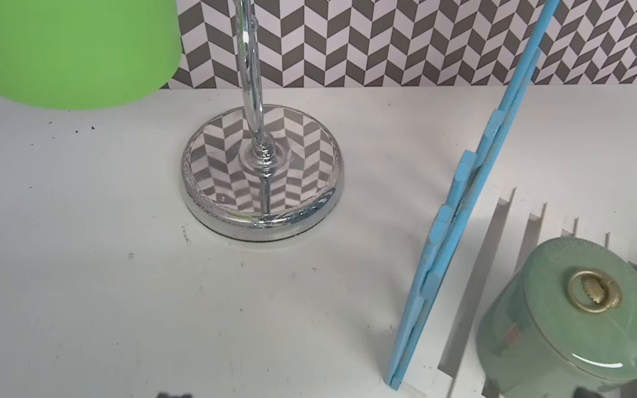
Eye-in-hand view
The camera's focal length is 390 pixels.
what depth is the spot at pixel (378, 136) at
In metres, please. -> 0.421 metres.
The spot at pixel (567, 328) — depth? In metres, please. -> 0.207 metres.
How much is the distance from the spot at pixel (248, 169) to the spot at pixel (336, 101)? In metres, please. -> 0.152 metres.
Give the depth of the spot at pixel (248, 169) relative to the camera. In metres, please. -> 0.356 metres.
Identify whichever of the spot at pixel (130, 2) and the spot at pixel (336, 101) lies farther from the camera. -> The spot at pixel (336, 101).
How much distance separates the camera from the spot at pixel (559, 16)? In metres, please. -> 0.431 metres.
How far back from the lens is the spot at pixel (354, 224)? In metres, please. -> 0.354 metres.
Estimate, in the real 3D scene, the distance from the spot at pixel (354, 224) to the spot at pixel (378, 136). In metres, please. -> 0.114 metres.
